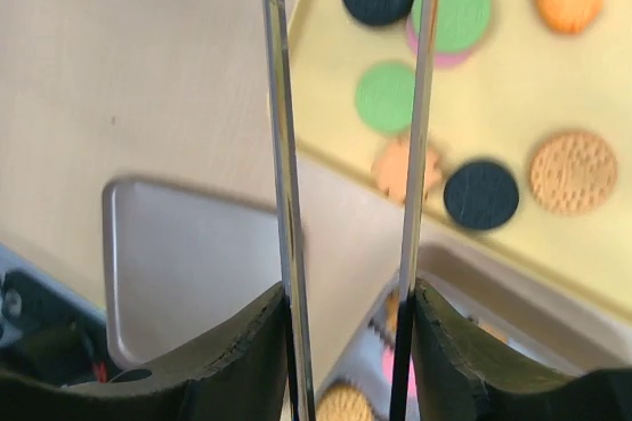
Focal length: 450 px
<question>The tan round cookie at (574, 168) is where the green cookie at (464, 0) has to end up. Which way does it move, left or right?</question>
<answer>right</answer>
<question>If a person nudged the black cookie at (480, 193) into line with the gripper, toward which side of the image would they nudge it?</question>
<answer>left</answer>
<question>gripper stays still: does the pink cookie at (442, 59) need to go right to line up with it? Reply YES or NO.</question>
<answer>NO</answer>
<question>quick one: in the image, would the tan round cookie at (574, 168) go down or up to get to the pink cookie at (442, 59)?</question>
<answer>up</answer>
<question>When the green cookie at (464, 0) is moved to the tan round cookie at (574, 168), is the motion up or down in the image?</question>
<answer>down</answer>
